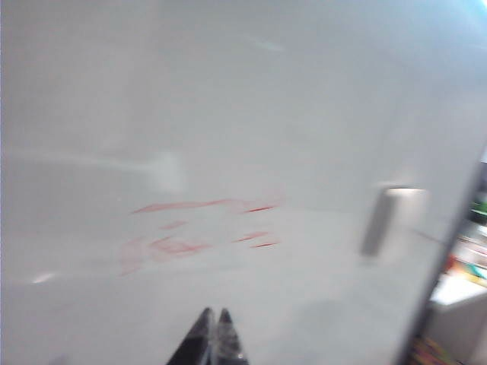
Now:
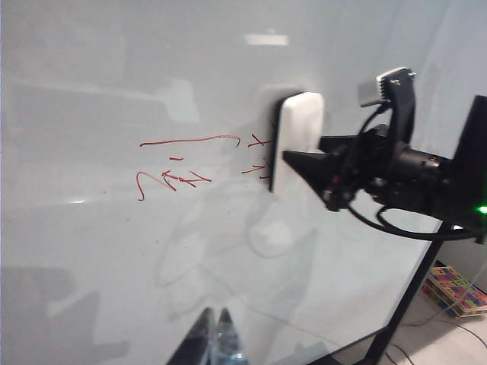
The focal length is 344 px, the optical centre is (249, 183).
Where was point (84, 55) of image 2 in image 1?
[105, 106]
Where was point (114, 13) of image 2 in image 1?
[140, 68]
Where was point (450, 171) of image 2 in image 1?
moved
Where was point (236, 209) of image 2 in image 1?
[242, 274]
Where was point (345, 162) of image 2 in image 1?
moved
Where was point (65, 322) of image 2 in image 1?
out of view
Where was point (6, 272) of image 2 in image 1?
out of view
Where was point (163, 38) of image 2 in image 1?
[185, 95]
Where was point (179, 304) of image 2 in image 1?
out of view
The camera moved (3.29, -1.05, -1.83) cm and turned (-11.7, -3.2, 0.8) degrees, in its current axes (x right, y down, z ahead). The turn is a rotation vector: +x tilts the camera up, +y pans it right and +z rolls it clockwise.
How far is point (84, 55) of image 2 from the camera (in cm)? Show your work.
Match in image 1: (105, 106)
Lens distortion: small
With the camera's turn undone = (105, 106) rotated by (11.7, 3.2, -0.8) degrees = (117, 32)
Parallax in x = 117 - 84 = 33 px
Pixels from centre = 117 - 249 = -132 px
Depth = (focal length * move right - pixels from centre * move ahead) / parallax = (344 * 3.29 - (-132) * (-1.83)) / 33 = (1131.76 - 241.56) / 33 = 890.2 / 33 = 27.0 cm
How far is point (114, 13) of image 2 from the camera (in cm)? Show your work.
Match in image 1: (140, 68)
Lens distortion: small
With the camera's turn undone = (140, 68) rotated by (11.7, 3.2, -0.8) degrees = (149, -13)
Parallax in x = 149 - 114 = 35 px
Pixels from centre = 149 - 249 = -100 px
Depth = (focal length * move right - pixels from centre * move ahead) / parallax = (344 * 3.29 - (-100) * (-1.83)) / 35 = (1131.76 - 183) / 35 = 948.76 / 35 = 27.1 cm
